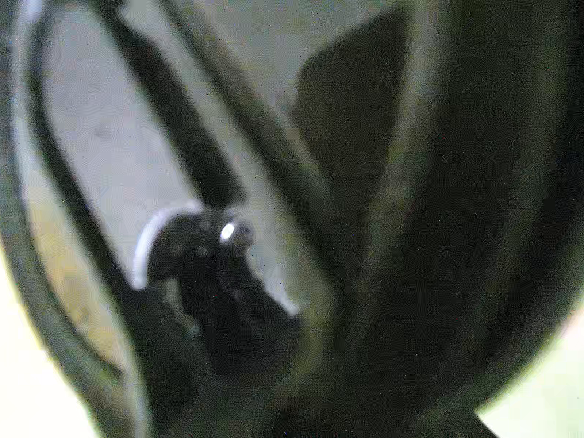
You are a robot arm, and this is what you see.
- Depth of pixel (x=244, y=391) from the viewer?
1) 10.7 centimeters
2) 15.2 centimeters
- 1
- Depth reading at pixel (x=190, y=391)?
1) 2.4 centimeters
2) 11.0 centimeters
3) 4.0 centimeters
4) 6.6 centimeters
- 2
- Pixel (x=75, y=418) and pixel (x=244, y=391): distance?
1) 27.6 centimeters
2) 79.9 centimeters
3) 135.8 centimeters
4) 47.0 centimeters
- 1
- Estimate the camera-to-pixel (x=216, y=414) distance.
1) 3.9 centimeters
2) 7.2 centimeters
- 2
